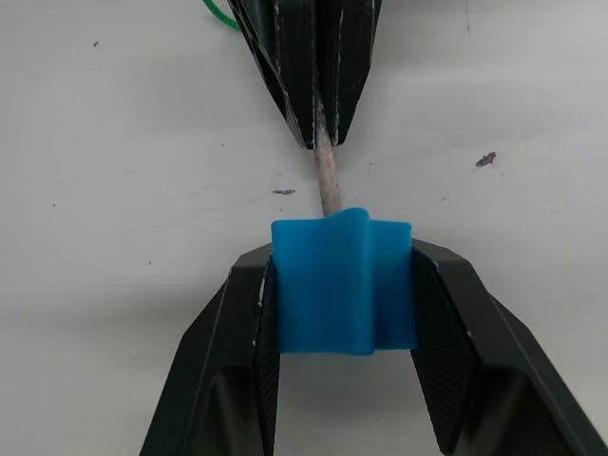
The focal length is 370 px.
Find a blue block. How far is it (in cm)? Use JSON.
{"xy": [343, 265], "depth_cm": 7.7}
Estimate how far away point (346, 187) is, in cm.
10.4
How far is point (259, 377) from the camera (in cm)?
6.0
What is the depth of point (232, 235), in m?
0.105
